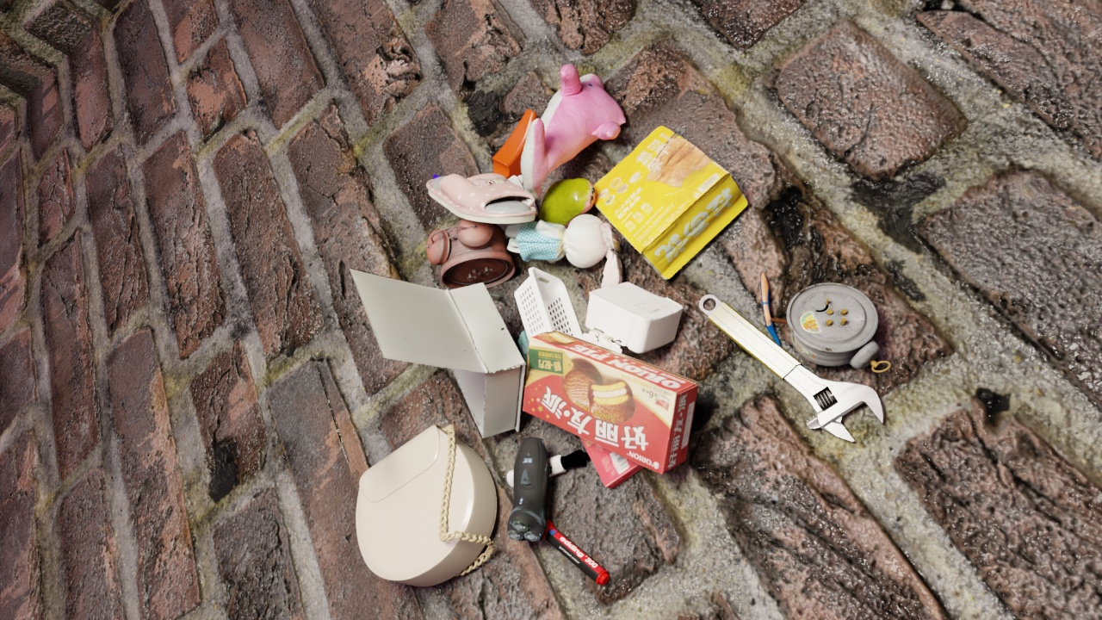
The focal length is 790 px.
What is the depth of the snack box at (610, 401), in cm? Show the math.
Edge pixels: (526, 370), (690, 434)
Actual size across the line of sight ~ 23.1 cm
Size in the image = sqrt((690 - 526)**2 + (434 - 370)**2) = 176 px
Distance = focal length * actual size / size in the image = 790 * 23.1 / 176 = 103.7 cm
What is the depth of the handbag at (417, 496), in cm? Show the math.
Edge pixels: (432, 425), (432, 586)
Actual size across the line of sight ~ 23.5 cm
Size in the image = 586 - 425 = 161 px
Distance = focal length * actual size / size in the image = 790 * 23.5 / 161 = 115.3 cm
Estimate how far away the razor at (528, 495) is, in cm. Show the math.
Edge pixels: (530, 437), (526, 540)
Actual size across the line of sight ~ 14.2 cm
Size in the image = sqrt((530 - 526)**2 + (540 - 437)**2) = 103 px
Distance = focal length * actual size / size in the image = 790 * 14.2 / 103 = 108.9 cm
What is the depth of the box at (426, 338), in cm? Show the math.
Edge pixels: (349, 270), (518, 429)
Actual size across the line of sight ~ 31.4 cm
Size in the image = sqrt((518 - 349)**2 + (429 - 270)**2) = 232 px
Distance = focal length * actual size / size in the image = 790 * 31.4 / 232 = 106.9 cm
